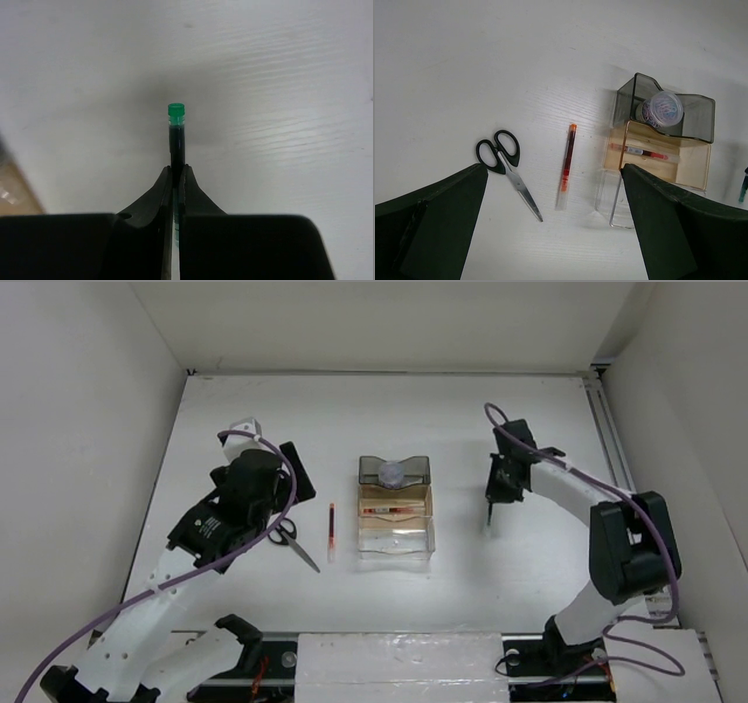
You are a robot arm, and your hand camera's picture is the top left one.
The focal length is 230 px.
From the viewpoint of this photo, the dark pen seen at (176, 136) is 5.2 inches away.
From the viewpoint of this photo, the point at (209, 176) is 7.1 inches away.
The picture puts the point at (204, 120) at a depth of 6.3 inches.
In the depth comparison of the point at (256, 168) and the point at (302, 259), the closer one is the point at (302, 259).
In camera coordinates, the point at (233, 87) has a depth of 5.9 inches.
